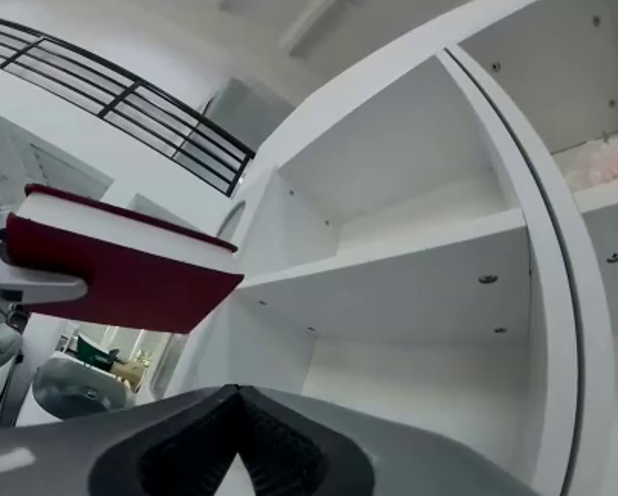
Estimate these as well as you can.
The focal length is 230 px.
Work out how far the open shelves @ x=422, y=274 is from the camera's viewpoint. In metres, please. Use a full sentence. The open shelves @ x=422, y=274 sits 0.200 m from the camera.
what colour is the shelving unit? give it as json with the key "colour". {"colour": "white"}
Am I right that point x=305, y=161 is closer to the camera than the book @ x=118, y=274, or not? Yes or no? No
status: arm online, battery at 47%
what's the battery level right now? the battery is at 47%.
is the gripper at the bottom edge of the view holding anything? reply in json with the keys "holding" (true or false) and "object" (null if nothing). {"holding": false, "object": null}
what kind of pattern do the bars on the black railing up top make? the bars run alongside each other like stripes, with a few posts crossing them.
